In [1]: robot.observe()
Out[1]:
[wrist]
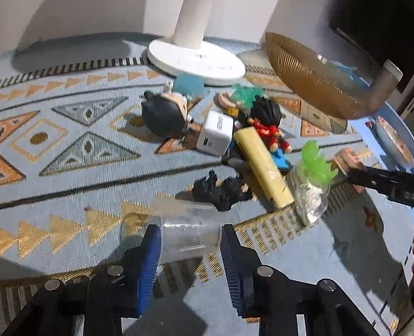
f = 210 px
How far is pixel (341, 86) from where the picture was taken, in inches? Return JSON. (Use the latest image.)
{"answer_in": 16.8}
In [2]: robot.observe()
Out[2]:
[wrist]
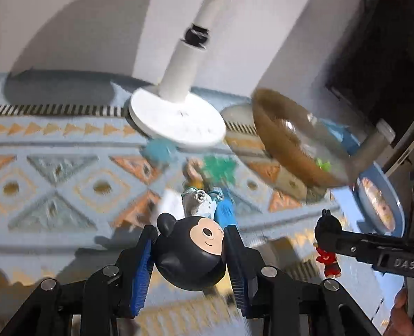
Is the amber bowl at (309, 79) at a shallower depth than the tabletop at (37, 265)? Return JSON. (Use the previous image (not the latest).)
{"answer": false}
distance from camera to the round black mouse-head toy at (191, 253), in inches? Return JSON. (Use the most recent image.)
{"answer_in": 3.5}
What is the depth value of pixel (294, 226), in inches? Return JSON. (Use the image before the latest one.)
{"answer_in": 6.8}
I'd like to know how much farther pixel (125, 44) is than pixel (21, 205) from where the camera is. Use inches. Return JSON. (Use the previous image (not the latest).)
{"answer_in": 7.6}
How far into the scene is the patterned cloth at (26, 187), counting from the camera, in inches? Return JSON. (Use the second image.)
{"answer_in": 6.0}
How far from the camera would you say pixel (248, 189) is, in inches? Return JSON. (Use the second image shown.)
{"answer_in": 11.5}
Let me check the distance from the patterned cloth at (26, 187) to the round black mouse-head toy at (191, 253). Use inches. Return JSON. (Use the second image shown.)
{"answer_in": 7.1}
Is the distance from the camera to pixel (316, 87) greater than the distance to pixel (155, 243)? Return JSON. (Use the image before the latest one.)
{"answer": true}
